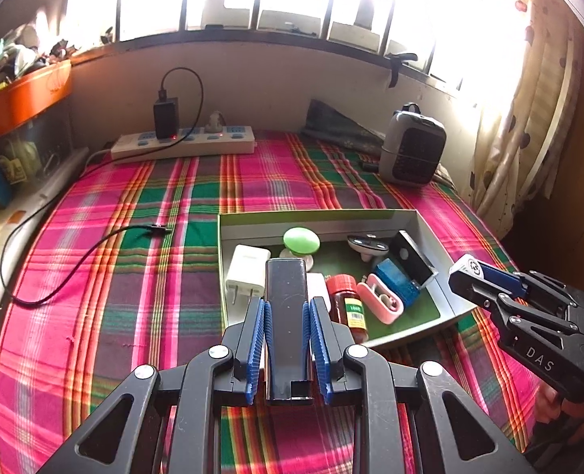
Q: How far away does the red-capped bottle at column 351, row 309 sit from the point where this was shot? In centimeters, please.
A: Roughly 17.8 cm.
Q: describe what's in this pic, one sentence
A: A gripper holds a dark rectangular object in front of an open box of small items on a plaid-covered table, with a power strip and window behind.
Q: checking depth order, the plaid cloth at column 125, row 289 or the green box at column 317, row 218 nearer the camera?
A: Closer: the plaid cloth
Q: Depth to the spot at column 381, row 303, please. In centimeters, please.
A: The camera is 20.3 cm from the spot at column 381, row 303.
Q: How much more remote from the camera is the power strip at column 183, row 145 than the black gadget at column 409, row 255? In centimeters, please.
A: I'd say 10.8 cm.
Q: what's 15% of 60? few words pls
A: It's 9
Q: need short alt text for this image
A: Gripper holding a dark block by an open box of small objects on a plaid tablecloth.
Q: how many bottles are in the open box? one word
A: One
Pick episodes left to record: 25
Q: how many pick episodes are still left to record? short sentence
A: There are 25 episodes left to record.
